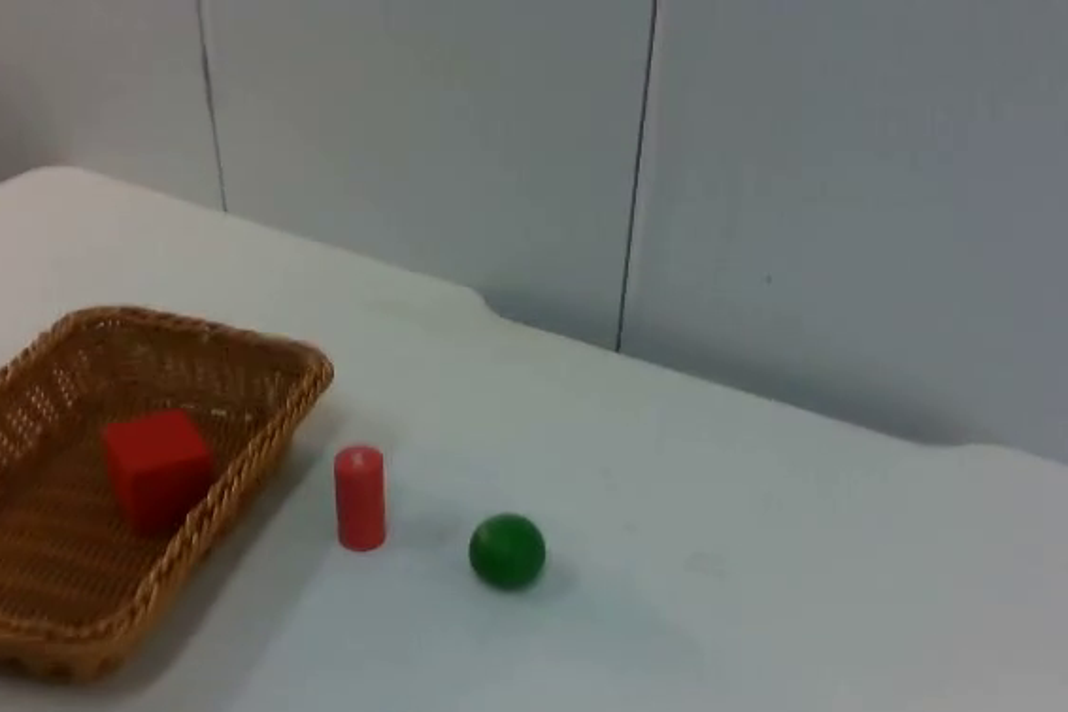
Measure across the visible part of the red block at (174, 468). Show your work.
Actual size ≈ 6.0 cm
Endpoints: (111, 484), (212, 459)
Apparent size = sqrt((212 - 111)^2 + (484 - 459)^2) = 104 px
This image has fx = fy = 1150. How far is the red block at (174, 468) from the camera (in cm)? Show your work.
Distance = focal length * actual size / apparent size = 1150 * 6.0 / 104 = 66.3 cm
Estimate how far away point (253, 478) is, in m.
0.675
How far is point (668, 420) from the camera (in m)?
0.828
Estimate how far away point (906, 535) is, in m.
0.729
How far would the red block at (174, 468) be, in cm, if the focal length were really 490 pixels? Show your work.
Distance = focal length * actual size / apparent size = 490 * 6.0 / 104 = 28.3 cm
